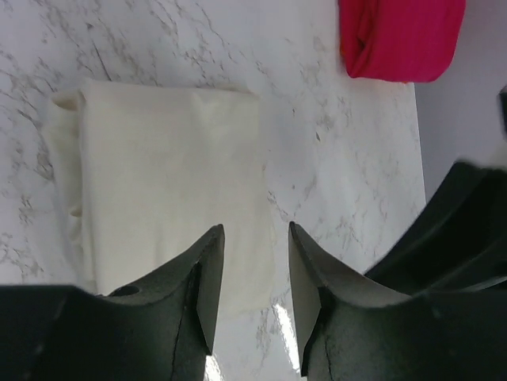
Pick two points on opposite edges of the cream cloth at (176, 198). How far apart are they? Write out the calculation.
Physical size ≈ 20.1 cm
Opposite edges: (57, 189), (268, 206)
Size in pixels = √((268 - 57)² + (206 - 189)²) = 212 px
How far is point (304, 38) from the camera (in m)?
0.397
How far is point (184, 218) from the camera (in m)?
0.286
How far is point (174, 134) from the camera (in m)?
0.271
